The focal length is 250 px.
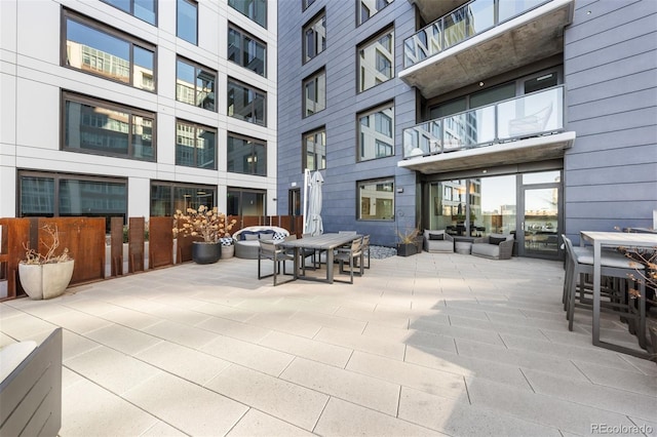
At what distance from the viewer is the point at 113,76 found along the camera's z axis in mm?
8008

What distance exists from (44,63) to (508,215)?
1361 centimetres

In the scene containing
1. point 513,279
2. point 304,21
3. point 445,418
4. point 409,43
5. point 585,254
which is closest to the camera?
point 445,418

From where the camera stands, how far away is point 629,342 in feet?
8.02

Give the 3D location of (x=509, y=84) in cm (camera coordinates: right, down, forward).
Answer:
(539, -398, 757)

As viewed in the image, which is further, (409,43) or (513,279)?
(409,43)

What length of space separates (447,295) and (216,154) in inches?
397

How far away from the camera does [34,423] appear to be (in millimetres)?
1019

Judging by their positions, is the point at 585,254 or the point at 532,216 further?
the point at 532,216

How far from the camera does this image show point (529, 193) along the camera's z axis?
7270mm

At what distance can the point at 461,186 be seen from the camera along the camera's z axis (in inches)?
335

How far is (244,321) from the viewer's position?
292 cm

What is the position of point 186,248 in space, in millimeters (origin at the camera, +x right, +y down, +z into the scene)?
(-3554, 757, 6363)

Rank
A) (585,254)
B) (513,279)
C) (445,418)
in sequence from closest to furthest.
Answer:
(445,418)
(585,254)
(513,279)

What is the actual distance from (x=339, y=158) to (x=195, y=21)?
7795 millimetres

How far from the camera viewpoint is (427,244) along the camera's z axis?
8258 mm

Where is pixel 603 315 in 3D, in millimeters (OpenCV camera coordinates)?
(3375, 1192, 3129)

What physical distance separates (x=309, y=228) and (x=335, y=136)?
5.47 m

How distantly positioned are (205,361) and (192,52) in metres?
11.6

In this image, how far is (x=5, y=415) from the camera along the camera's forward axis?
80 cm

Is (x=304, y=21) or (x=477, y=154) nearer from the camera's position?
(x=477, y=154)

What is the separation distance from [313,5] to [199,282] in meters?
13.0

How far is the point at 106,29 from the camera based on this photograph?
7832mm
